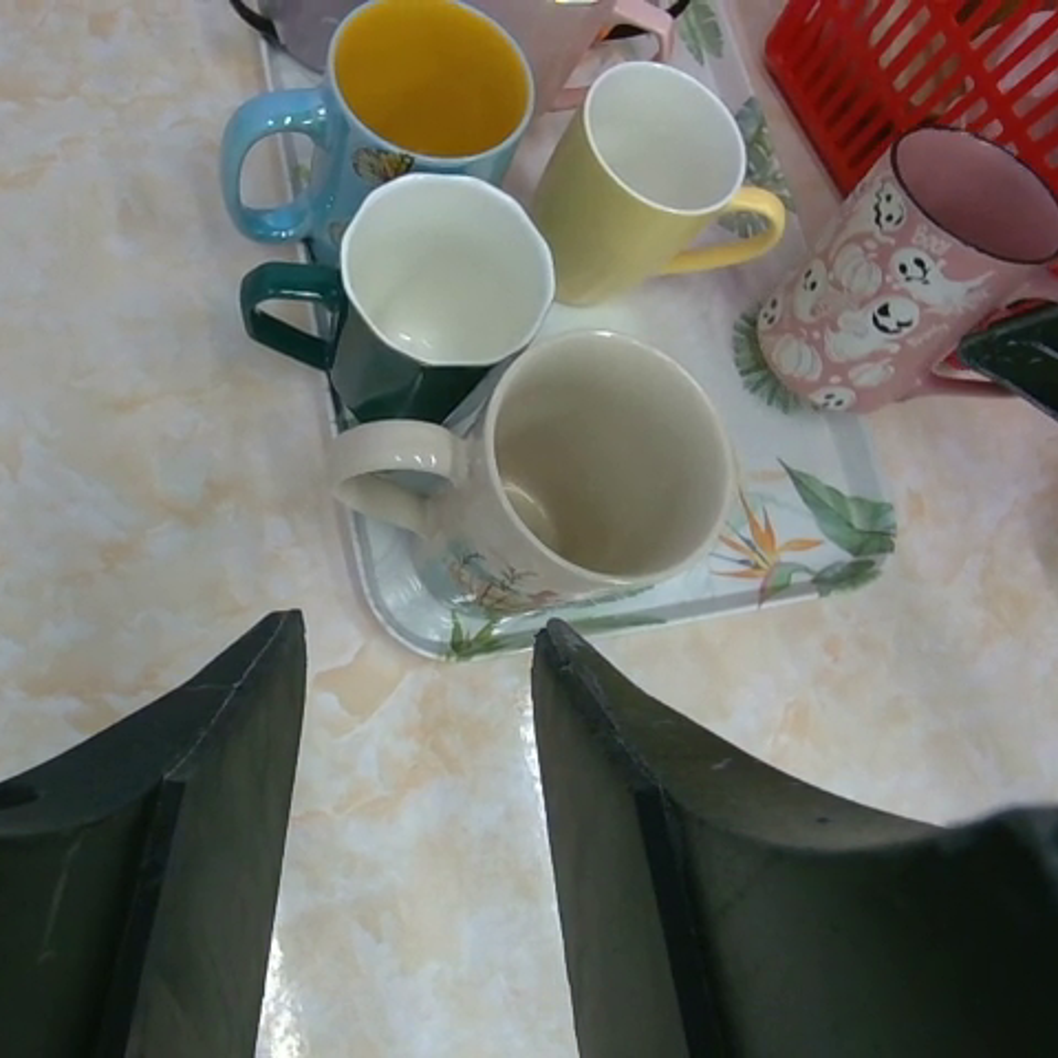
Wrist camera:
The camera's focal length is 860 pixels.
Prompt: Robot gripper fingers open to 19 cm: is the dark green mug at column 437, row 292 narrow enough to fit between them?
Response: Yes

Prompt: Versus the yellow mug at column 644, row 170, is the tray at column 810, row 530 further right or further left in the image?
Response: Right

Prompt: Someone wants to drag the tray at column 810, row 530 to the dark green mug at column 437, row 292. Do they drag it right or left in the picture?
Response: Left

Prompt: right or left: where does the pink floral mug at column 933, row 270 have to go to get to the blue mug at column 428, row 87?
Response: Left

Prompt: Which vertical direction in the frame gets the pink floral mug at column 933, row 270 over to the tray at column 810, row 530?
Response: Down

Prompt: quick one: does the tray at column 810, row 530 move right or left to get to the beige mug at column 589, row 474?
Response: Left

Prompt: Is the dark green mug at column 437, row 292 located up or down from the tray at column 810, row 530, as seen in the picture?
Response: Up

